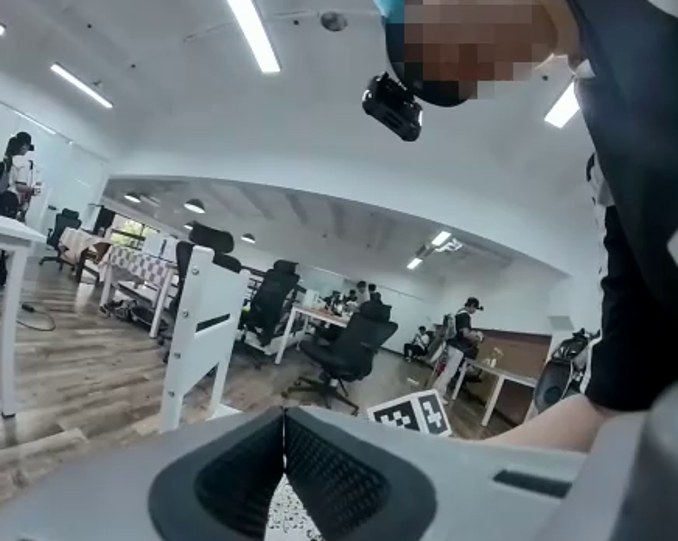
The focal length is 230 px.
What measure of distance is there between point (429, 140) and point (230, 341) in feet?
11.36

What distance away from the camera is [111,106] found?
7.406 ft

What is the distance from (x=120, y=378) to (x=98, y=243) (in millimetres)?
2823

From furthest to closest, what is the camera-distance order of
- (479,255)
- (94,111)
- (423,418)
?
(479,255), (94,111), (423,418)

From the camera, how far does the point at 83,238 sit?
212.5cm

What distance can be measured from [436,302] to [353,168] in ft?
12.13

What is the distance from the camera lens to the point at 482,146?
2.95m

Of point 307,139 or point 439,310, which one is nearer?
point 307,139

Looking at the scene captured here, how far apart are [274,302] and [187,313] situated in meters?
2.33

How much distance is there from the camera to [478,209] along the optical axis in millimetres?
2826

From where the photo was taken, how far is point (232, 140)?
324.7cm

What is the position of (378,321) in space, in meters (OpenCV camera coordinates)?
(0.408, 0.500, 2.366)

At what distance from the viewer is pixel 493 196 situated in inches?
111.79

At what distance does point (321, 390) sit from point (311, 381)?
13.1 centimetres

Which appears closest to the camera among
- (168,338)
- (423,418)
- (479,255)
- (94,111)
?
(423,418)

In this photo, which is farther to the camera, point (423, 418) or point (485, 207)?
point (485, 207)

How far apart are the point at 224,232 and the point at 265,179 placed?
1938 mm

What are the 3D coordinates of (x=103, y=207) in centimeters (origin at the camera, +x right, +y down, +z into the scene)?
(-330.7, -104.5, 231.5)

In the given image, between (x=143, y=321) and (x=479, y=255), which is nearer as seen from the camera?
(x=143, y=321)

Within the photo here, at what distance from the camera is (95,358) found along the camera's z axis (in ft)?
3.18

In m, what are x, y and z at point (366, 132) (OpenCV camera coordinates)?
(0.429, -1.875, 3.088)

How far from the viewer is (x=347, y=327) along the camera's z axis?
7.850 ft

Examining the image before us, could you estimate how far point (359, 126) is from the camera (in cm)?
311.1
